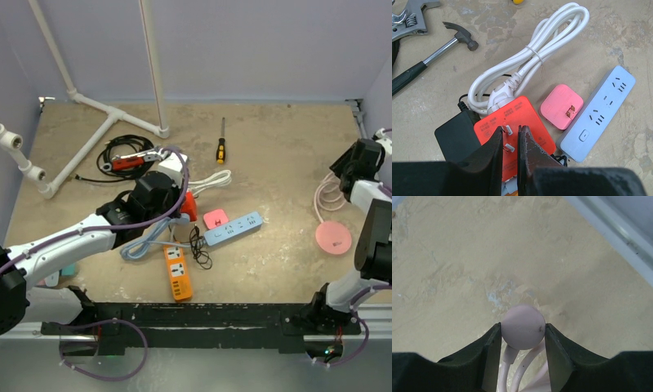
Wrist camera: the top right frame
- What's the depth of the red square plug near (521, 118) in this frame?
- Roughly 15.6 cm.
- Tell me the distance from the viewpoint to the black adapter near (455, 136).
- Roughly 17.0 cm.
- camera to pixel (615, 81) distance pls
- Roughly 28.8 cm.
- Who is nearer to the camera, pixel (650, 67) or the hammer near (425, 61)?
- The hammer near (425, 61).
